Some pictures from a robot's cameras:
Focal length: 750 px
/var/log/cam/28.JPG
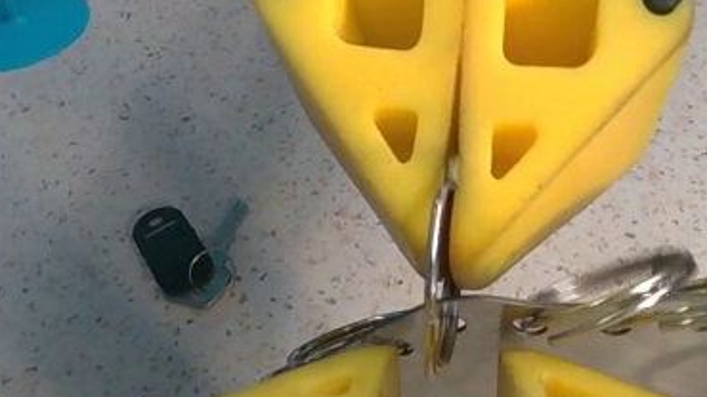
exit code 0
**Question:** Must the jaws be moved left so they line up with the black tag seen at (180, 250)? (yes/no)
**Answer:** Yes

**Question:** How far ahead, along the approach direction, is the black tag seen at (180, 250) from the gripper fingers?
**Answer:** About 0.172 m

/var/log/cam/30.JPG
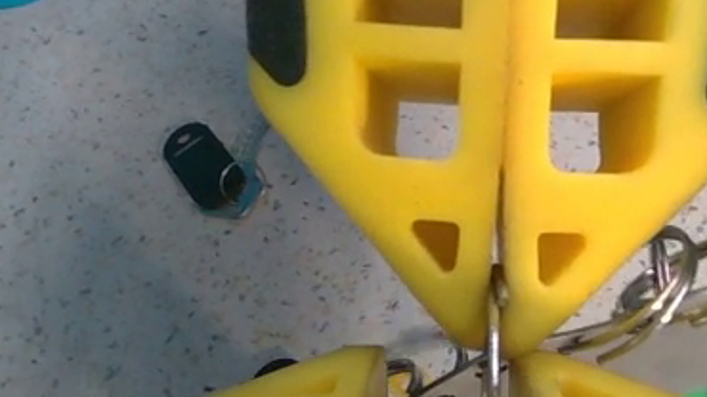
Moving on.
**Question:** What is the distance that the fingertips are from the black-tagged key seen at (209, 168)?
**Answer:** About 0.227 m

